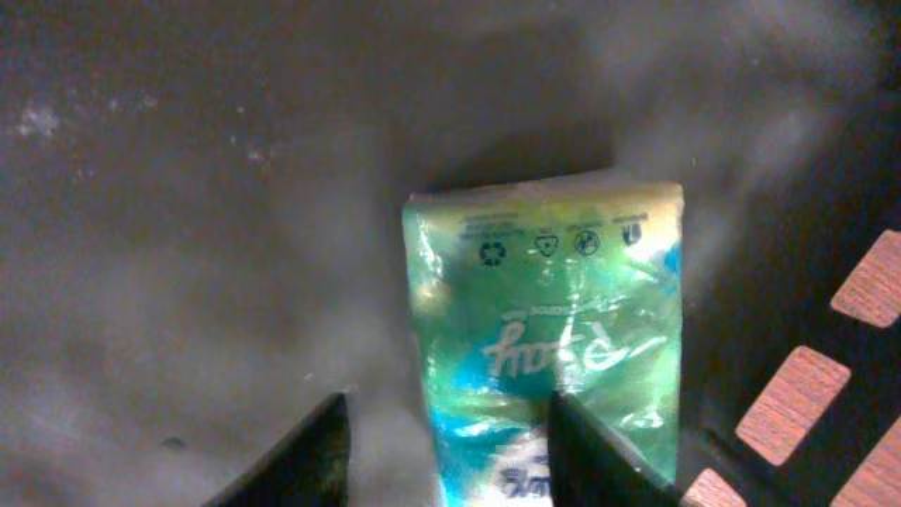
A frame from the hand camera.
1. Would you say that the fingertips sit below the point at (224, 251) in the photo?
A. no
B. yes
B.
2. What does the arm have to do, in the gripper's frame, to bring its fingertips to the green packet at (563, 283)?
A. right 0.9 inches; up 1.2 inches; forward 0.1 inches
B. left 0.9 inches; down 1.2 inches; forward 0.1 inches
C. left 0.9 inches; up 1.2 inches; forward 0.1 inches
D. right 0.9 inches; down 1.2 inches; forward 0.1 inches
A.
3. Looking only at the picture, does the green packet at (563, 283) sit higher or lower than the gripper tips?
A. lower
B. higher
B.
